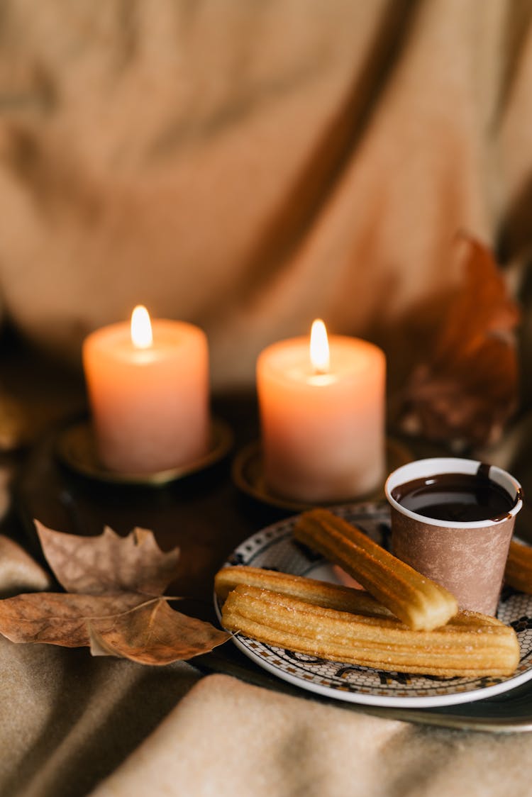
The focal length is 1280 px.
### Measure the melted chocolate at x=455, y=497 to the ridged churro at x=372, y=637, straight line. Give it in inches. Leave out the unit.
3.0

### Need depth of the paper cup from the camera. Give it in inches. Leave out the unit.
21.5

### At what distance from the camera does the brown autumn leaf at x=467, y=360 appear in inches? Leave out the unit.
30.6

